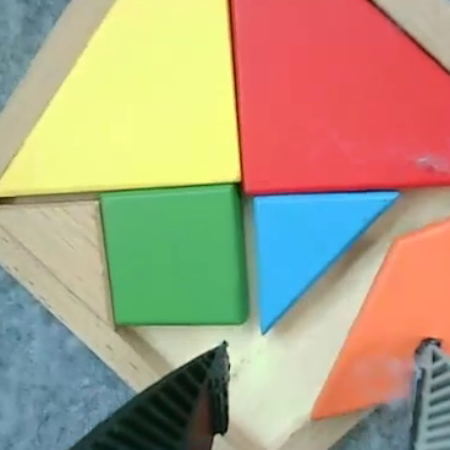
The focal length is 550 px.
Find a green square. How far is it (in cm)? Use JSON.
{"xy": [177, 257], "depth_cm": 13.9}
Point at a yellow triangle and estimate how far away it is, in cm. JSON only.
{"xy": [146, 109], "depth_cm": 13.3}
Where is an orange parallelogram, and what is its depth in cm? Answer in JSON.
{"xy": [439, 298], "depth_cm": 12.3}
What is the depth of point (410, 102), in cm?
12.1
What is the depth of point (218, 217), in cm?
13.4
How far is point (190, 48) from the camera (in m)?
0.128
